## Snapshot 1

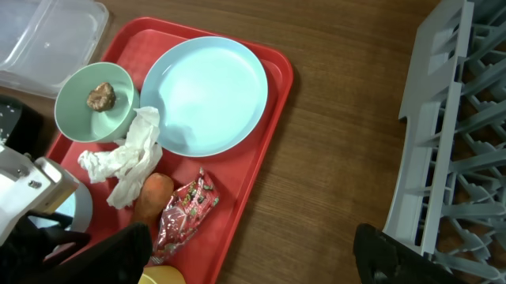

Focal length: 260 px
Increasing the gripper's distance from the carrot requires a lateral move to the right.
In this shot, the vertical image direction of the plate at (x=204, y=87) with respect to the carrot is up.
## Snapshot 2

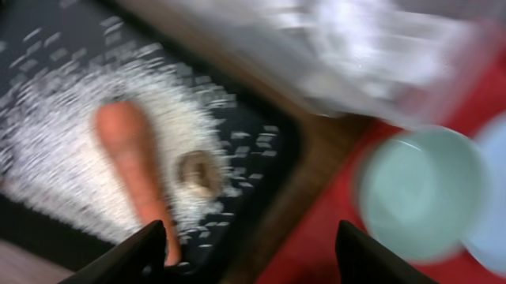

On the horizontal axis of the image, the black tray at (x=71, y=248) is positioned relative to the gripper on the left.
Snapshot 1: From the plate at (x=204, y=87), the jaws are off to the right as seen in the photo.
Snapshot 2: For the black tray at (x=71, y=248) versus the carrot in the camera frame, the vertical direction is down.
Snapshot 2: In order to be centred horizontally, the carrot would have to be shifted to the right.
